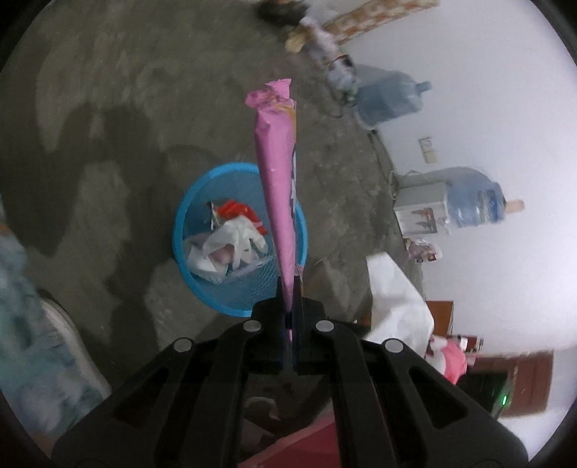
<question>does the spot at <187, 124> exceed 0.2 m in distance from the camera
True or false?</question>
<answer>True.</answer>
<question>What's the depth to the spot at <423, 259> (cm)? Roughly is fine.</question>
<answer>143 cm.</answer>
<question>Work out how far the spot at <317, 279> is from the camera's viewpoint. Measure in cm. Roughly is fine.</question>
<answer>75 cm.</answer>
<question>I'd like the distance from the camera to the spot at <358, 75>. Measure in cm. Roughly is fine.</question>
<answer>108 cm.</answer>
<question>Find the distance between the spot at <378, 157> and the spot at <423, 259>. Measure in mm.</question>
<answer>840 mm.</answer>
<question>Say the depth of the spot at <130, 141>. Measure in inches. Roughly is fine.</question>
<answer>15 in.</answer>
